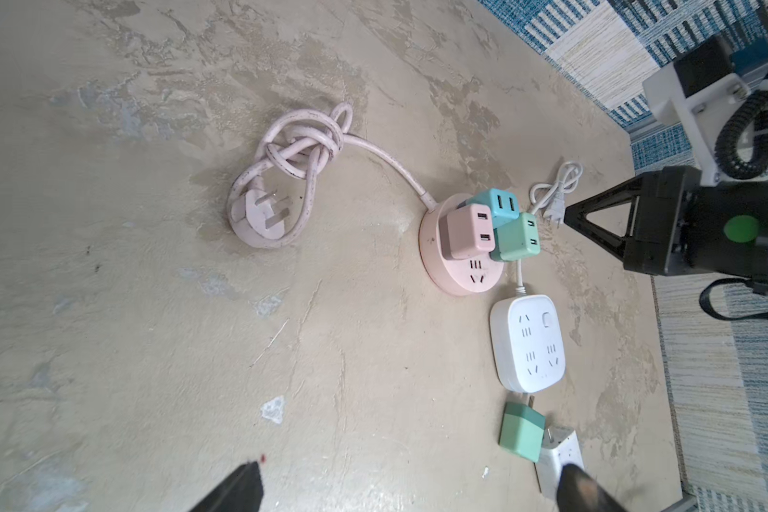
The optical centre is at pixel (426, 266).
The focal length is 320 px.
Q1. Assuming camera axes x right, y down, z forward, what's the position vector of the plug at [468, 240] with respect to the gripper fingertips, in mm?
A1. 51, -67, 183

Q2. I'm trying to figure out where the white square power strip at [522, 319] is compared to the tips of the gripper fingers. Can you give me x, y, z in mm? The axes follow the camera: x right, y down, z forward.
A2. 128, 11, 271

